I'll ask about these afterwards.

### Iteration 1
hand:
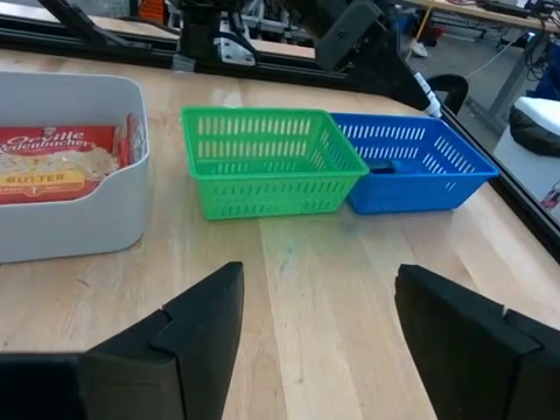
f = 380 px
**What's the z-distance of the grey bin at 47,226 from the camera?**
24.4 centimetres

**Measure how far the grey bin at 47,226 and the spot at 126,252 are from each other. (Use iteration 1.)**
5.9 centimetres

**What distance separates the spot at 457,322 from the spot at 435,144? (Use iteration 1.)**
41.5 centimetres


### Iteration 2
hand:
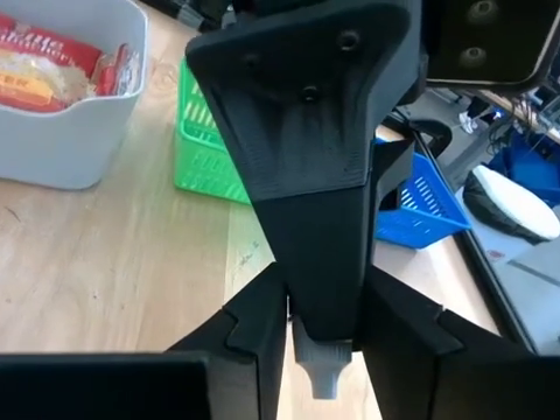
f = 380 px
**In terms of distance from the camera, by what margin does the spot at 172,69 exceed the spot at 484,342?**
34.9 centimetres


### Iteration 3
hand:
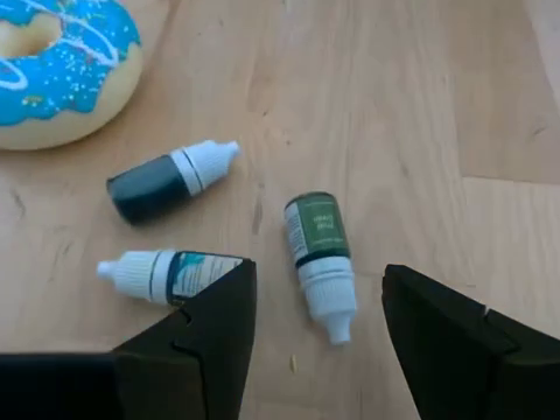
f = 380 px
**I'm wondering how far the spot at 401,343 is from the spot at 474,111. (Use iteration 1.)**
318.6 centimetres

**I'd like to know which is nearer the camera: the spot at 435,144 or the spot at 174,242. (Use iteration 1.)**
the spot at 174,242

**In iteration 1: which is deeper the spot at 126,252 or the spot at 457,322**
the spot at 126,252

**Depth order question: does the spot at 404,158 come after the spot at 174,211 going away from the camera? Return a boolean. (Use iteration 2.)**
false

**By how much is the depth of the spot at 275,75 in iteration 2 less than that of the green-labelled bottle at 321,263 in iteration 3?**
3.2 centimetres

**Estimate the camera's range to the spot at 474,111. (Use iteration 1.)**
296.3 centimetres

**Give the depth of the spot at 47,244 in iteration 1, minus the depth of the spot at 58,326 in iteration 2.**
6.9 centimetres

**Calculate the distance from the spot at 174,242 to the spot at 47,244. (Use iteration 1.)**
8.8 centimetres

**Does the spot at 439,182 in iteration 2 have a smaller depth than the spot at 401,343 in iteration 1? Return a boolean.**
false

